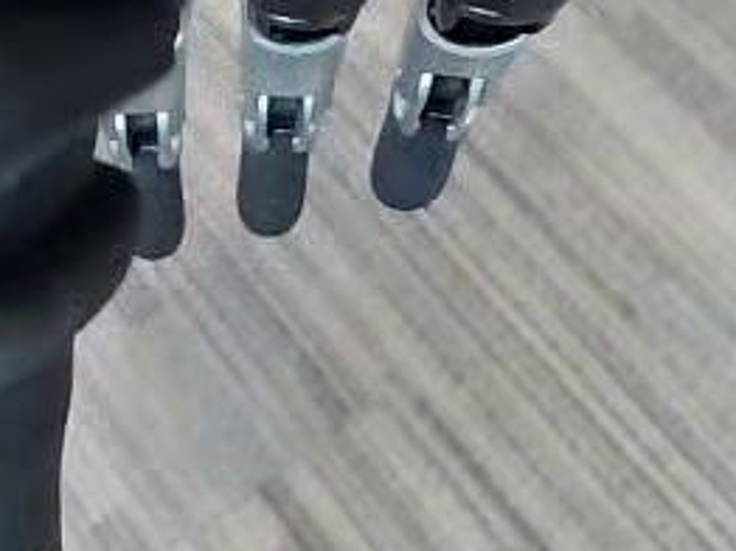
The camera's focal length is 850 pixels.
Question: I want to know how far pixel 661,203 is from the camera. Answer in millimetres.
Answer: Approx. 614 millimetres

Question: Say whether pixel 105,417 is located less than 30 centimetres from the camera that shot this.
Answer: No

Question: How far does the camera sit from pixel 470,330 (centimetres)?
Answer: Approx. 59.4 centimetres

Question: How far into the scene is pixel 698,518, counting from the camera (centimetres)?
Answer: Approx. 57.4 centimetres

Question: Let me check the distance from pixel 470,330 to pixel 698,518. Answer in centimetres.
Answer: Approx. 17.2 centimetres

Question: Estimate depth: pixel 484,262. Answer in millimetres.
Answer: Approx. 604 millimetres

